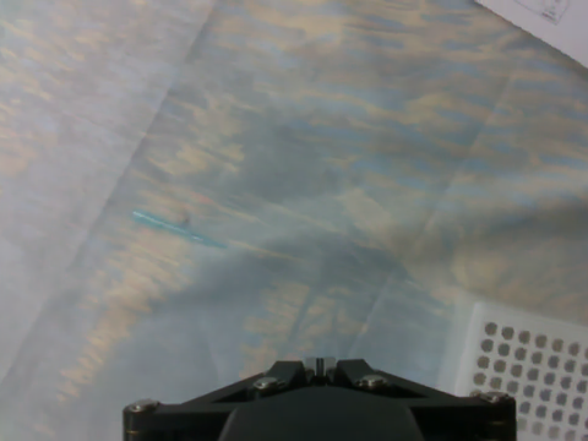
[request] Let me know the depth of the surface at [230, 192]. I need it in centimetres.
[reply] About 39.9 cm from the camera.
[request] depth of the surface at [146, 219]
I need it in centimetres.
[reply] Somewhere near 40.4 cm.
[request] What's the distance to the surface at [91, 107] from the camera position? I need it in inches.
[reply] 15.9 in from the camera.
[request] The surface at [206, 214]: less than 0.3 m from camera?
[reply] Nope
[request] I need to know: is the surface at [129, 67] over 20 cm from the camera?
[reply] Yep
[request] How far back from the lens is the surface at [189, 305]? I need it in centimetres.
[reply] Roughly 40.3 cm.
